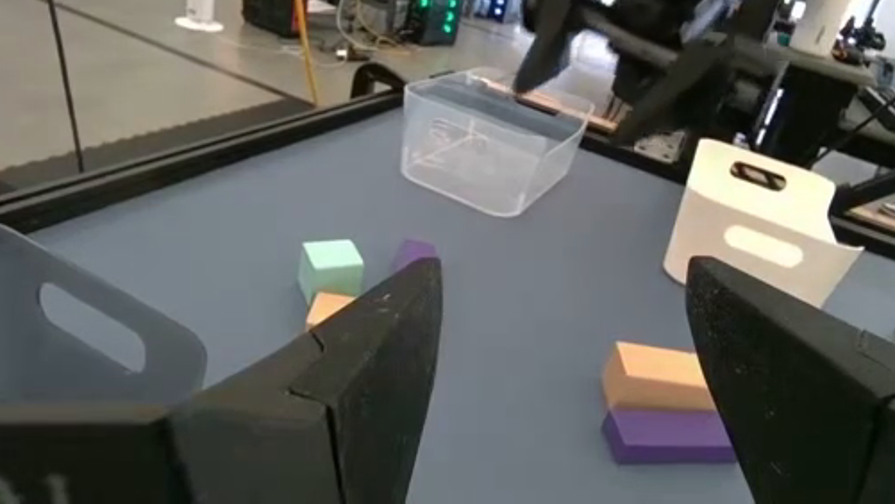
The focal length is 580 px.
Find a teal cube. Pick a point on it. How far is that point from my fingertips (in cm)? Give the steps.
Where the fingertips would meet: at (563, 289), depth ≈ 11.0 cm
Teal cube: at (329, 260), depth ≈ 34.6 cm
Forward = object depth - fingertip depth = 34.6 - 11.0 = 23.6 cm
Right of the fingertips ≈ -11.8 cm
Down from the fingertips ≈ 2.4 cm
Straight-line distance = √(forward² + right² + down²) = √(23.6² + (-11.8)² + 2.4²) = 26.5 cm
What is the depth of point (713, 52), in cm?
33.2
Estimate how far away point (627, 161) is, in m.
0.719
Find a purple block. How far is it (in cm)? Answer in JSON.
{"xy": [651, 435], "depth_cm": 29.7}
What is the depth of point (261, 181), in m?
0.471
